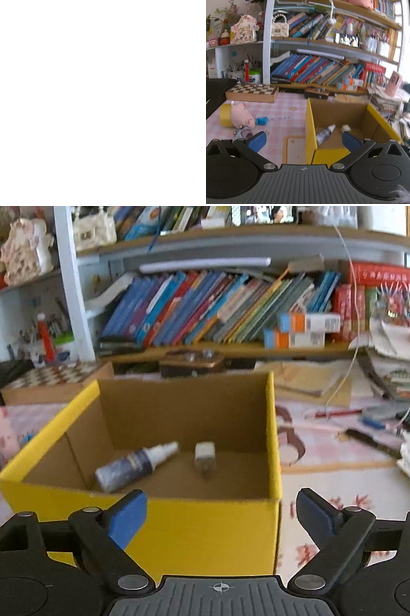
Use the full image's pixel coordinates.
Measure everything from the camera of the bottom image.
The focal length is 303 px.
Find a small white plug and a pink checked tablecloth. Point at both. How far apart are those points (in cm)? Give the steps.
Small white plug: pixel (204, 459), depth ≈ 36.8 cm
Pink checked tablecloth: pixel (335, 450), depth ≈ 39.8 cm
Offset in the image plane ≈ 17.7 cm
Depth offset = 39.8 - 36.8 = 3.0 cm
Total distance = √(offset in the image plane² + depth offset²) = √(17.7² + 3.0²) = 18.0 cm
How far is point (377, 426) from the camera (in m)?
0.431
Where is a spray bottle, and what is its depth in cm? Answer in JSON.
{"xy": [135, 464], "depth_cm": 36.1}
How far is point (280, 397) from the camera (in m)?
0.540
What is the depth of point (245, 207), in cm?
54.3
